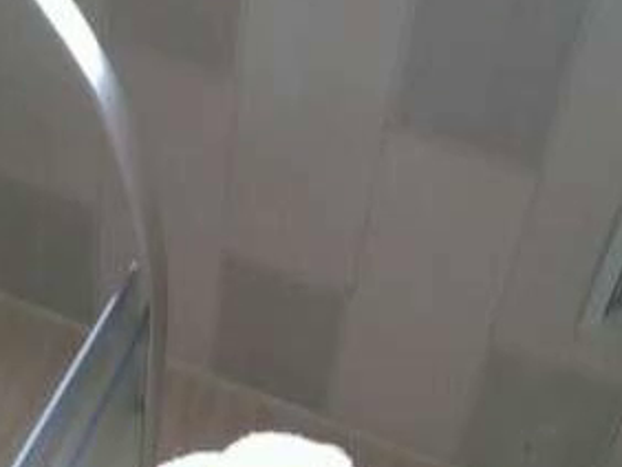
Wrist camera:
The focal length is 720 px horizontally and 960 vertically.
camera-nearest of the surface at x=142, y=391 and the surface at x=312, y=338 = The surface at x=142, y=391.
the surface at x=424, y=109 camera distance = 144 cm.
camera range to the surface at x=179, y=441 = 159 cm.
